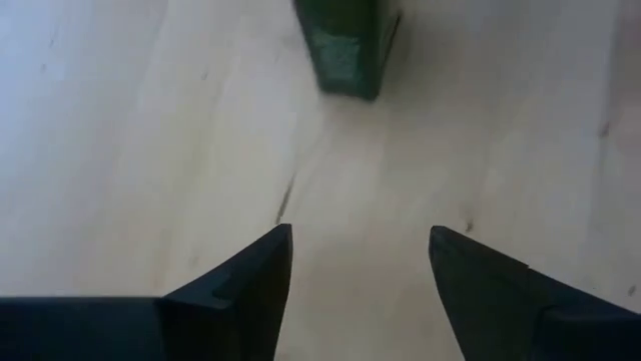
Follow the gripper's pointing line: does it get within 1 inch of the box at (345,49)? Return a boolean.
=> False
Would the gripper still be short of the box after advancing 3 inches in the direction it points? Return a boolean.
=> False
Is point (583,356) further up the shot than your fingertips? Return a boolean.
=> False
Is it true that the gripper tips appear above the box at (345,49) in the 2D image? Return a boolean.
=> False
